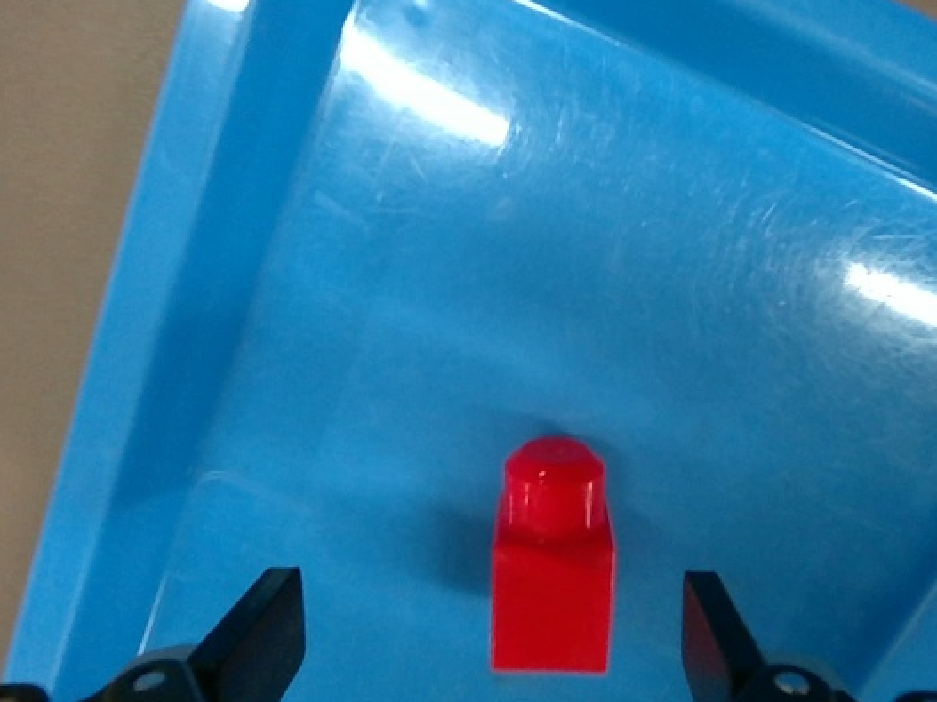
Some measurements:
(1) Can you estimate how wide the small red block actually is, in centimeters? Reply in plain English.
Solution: The real width of the small red block is roughly 3.0 cm.
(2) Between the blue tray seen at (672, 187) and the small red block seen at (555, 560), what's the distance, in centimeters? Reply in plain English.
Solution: Measured point to point, the blue tray and the small red block are 9.8 cm apart.
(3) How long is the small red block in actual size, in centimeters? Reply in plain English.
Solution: The span of the small red block along its longest direction is 6.1 cm.
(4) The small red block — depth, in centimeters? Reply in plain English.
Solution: Measured from the camera, the small red block is 16.8 cm away.
